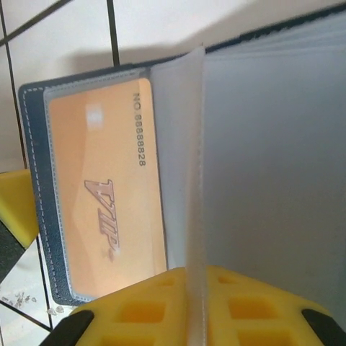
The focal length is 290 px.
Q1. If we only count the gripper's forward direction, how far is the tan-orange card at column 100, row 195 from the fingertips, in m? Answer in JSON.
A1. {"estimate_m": 0.030}

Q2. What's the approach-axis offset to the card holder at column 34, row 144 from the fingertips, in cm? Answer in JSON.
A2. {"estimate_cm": 5.0}

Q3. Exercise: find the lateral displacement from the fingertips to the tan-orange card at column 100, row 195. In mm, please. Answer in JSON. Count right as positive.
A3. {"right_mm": -38}

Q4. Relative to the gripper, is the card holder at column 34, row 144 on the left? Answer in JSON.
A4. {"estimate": true}

